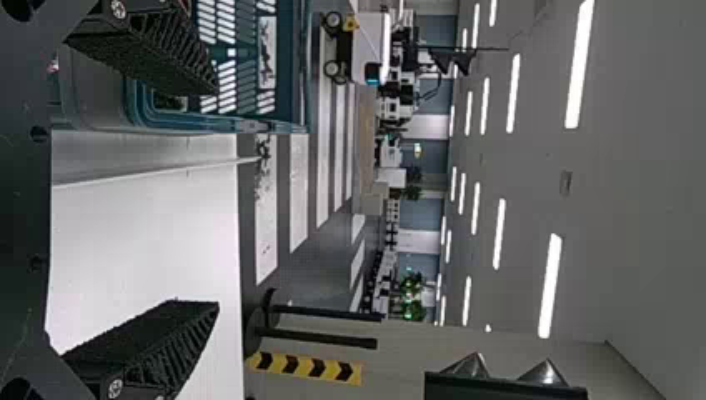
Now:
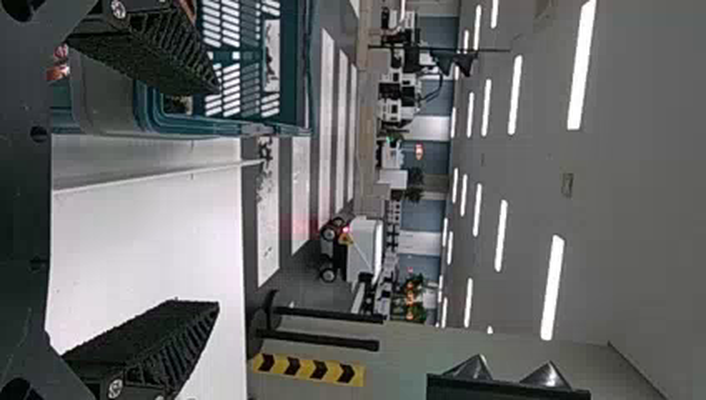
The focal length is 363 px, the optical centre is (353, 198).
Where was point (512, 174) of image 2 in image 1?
[510, 172]
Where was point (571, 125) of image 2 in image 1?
[569, 124]
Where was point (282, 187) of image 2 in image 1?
[280, 185]
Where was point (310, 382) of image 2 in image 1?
[308, 380]
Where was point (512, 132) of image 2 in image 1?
[510, 131]
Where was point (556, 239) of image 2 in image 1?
[554, 237]
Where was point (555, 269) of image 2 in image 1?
[553, 267]
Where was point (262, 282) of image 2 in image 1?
[260, 280]
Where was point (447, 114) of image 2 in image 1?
[445, 112]
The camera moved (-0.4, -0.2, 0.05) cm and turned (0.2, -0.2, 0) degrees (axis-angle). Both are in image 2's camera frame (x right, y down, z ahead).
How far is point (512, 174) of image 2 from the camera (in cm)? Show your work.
In image 1: (510, 172)
Lens distortion: small
Without the rotation = (510, 172) rotated by (-0.2, 0.2, 0) degrees = (511, 173)
Disparity in x = 511 − 512 = -1 px, too small to triangulate
Depth by eye ≈ 594.2 cm
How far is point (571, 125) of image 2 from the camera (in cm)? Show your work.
In image 1: (569, 124)
Lens distortion: small
Without the rotation = (569, 124) rotated by (-0.2, 0.2, 0) degrees = (571, 125)
Disparity in x = 571 − 571 = 0 px, too small to triangulate
Depth by eye ≈ 378.2 cm
